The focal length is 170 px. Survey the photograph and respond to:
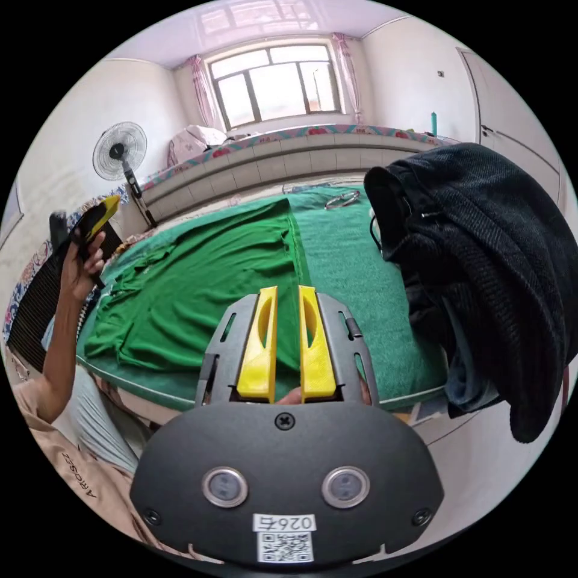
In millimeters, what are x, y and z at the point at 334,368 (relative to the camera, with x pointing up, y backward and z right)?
(-32, -67, 19)

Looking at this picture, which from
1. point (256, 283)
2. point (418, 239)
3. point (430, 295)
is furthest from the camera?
point (256, 283)

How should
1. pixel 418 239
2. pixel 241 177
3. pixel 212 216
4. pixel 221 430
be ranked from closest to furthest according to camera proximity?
pixel 221 430
pixel 418 239
pixel 212 216
pixel 241 177

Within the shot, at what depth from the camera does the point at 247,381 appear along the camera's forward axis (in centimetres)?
6.3

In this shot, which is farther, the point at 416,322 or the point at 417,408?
the point at 416,322

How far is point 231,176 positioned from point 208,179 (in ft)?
0.786

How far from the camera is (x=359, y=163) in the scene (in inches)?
48.90

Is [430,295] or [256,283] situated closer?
[430,295]

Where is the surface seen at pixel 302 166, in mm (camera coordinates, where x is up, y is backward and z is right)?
(1159, -1294, 114)

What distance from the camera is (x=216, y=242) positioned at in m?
0.555

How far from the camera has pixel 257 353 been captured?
0.074m

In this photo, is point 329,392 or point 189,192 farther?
point 189,192

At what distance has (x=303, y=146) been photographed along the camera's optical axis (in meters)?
1.135

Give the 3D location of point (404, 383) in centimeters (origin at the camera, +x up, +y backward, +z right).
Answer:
(-13.9, -20.3, 17.7)

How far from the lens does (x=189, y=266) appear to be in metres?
0.501

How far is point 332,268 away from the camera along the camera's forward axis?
387mm

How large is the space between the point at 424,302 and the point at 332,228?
1.146ft

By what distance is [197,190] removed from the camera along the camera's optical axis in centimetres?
137.2

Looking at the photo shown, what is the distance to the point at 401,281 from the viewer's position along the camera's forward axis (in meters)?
0.319

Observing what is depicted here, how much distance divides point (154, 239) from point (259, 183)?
42.81 inches

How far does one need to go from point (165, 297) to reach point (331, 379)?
1.746ft

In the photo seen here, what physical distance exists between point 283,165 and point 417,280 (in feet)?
5.066

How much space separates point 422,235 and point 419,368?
0.667 ft
